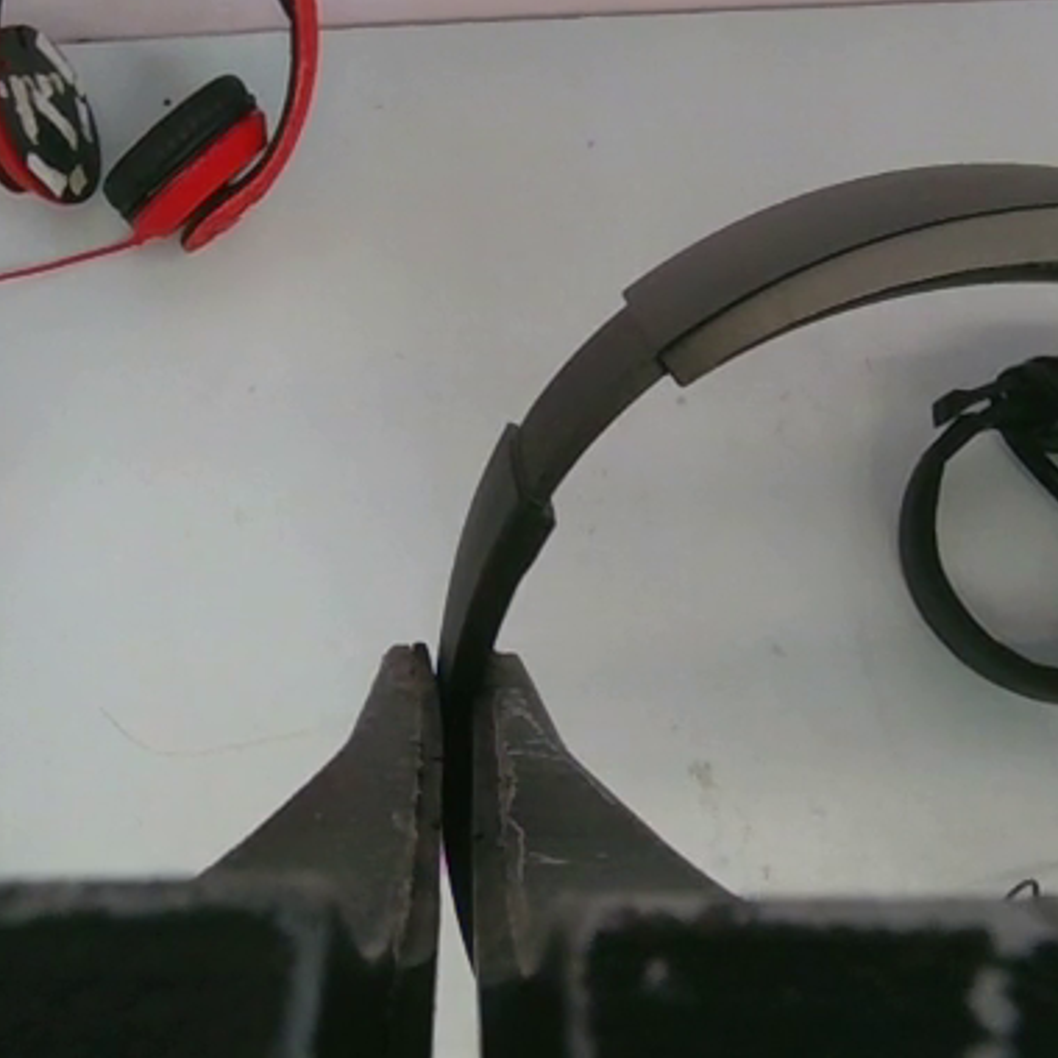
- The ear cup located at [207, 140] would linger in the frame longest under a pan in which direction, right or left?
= left
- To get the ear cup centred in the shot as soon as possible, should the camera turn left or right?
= left
